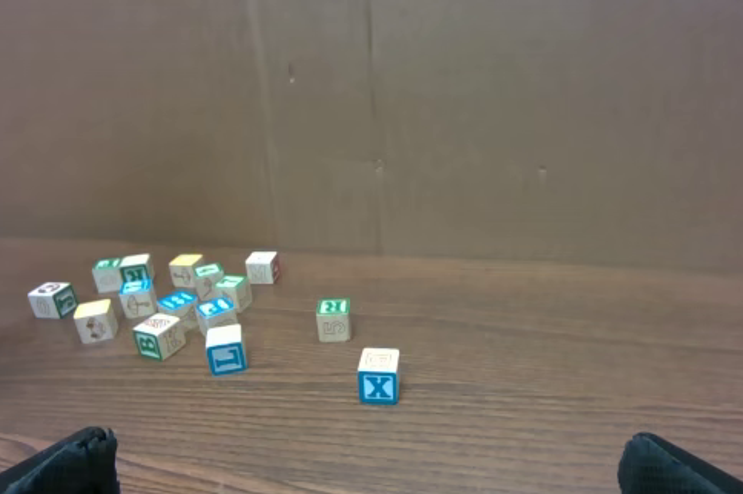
In image pixels, stepping by dx = x of the white cube at pixel (x=160, y=335) minus x of the soccer-ball block at pixel (x=333, y=307) moves you which way, right or left? -> Left
If this image were projected onto a see-through screen, is the white cube at pixel (x=160, y=335) on the left or right for viewers on the projector's side? -> Left
